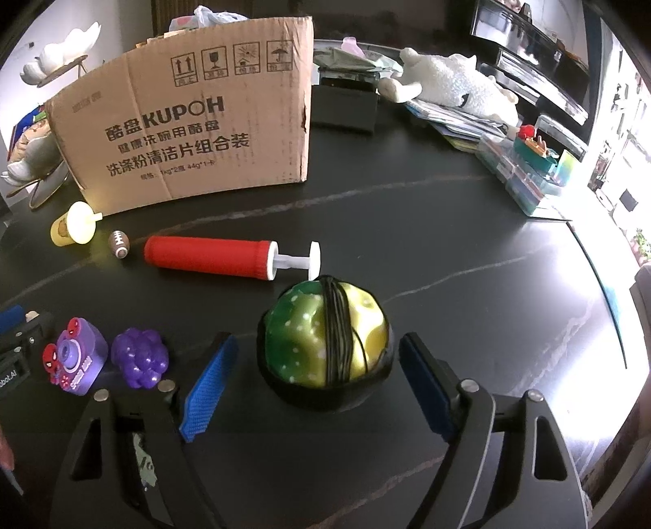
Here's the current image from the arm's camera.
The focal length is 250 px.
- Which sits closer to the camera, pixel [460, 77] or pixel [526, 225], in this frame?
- I'd say pixel [526, 225].
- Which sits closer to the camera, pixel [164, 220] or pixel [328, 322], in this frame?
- I'd say pixel [328, 322].
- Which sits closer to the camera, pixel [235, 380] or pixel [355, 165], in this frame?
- I'd say pixel [235, 380].
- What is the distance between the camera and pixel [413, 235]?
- About 0.196 metres from the camera.
